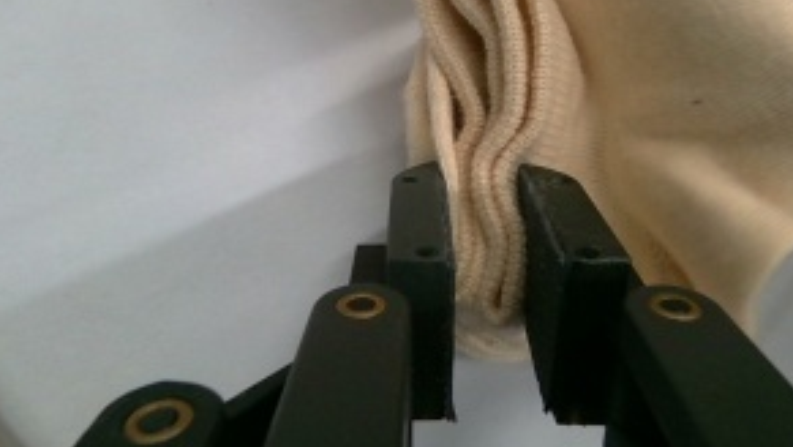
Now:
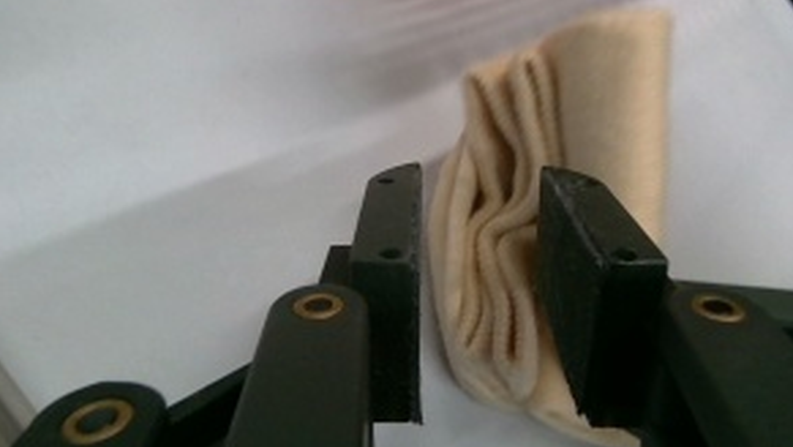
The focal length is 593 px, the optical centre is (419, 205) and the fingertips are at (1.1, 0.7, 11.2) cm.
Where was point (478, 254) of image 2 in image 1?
[470, 181]
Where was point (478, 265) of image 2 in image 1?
[470, 195]
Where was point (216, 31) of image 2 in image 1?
out of view
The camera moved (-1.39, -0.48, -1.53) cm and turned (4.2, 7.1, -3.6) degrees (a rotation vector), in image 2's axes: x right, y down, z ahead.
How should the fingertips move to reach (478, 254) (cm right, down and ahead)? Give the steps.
Same point in image 1: (470, 181)
Lens distortion: small
With the camera's turn undone = (470, 181) rotated by (-4.2, -7.1, 3.6) degrees = (396, 225)
Disparity in x = 396 − 478 = -82 px
Pixels from centre = 396 − 419 = -23 px
Depth = (focal length × move right − pixels from centre × move ahead) ÷ disparity = (593 × (-1.39) − (-23) × (-1.53)) ÷ (-82) = (-824.27 − 35.19) ÷ (-82) = -859.46 ÷ (-82) = 10.5 cm
Right of the camera = (x − centre x) × depth ÷ focal length = (478 − 419) × 10.5 ÷ 593 = 1.0 cm
Down from the camera = (y − centre y) × depth ÷ focal length = (254 − 205) × 10.5 ÷ 593 = 0.9 cm
Offset = (right, down, depth) − fingertips = (1.0, 0.9, 10.5) − (1.1, 0.7, 11.2) = (-0.1, 0.2, -0.7) cm
Between the fingers? yes
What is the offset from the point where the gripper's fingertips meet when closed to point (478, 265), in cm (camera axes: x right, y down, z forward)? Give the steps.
Same point in image 1: (470, 195)
Lens distortion: small
With the camera's turn undone = (470, 195) rotated by (-4.2, -7.1, 3.6) degrees = (396, 239)
Disparity in x = 396 − 478 = -82 px
Pixels from centre = 396 − 419 = -23 px
Depth = (focal length × move right − pixels from centre × move ahead) ÷ disparity = (593 × (-1.39) − (-23) × (-1.53)) ÷ (-82) = (-824.27 − 35.19) ÷ (-82) = -859.46 ÷ (-82) = 10.5 cm
Right of the camera = (x − centre x) × depth ÷ focal length = (478 − 419) × 10.5 ÷ 593 = 1.0 cm
Down from the camera = (y − centre y) × depth ÷ focal length = (265 − 205) × 10.5 ÷ 593 = 1.1 cm
Offset = (right, down, depth) − fingertips = (1.0, 1.1, 10.5) − (1.1, 0.7, 11.2) = (-0.1, 0.4, -0.7) cm
Between the fingers? yes
